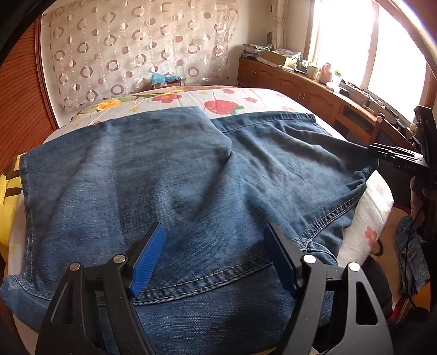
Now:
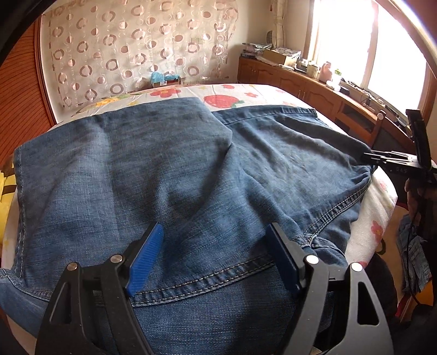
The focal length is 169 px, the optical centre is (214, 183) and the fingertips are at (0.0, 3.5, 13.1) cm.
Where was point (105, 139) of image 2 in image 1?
[108, 143]
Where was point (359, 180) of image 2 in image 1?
[354, 186]
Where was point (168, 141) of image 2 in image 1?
[170, 148]
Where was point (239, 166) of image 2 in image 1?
[240, 173]
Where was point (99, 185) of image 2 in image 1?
[104, 190]
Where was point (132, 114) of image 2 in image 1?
[135, 121]
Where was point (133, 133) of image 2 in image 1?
[136, 140]
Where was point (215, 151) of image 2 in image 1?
[215, 160]
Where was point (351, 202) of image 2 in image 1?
[345, 209]
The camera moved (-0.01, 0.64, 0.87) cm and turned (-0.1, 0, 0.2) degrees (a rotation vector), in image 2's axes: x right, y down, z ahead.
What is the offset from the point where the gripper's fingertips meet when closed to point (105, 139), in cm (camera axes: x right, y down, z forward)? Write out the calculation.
Same point in image 1: (108, 143)
Lens distortion: too large to triangulate
Estimated depth ≈ 13.8 cm
Right of the camera ≈ -10.8 cm
Down from the camera ≈ -4.4 cm
Offset = (right, down, depth) − fingertips = (-10.8, -4.4, 13.8) − (0.0, 3.5, 13.1) = (-10.8, -7.9, 0.7) cm
If I closed now, would that point be between the fingertips? no
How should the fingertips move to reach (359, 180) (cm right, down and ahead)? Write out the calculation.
Same point in image 1: (354, 186)
Lens distortion: too large to triangulate
Estimated depth ≈ 17.9 cm
Right of the camera ≈ 21.2 cm
Down from the camera ≈ -0.5 cm
Offset = (right, down, depth) − fingertips = (21.2, -0.5, 17.9) − (0.0, 3.5, 13.1) = (21.2, -4.0, 4.8) cm
If I closed now, would that point be between the fingertips? no
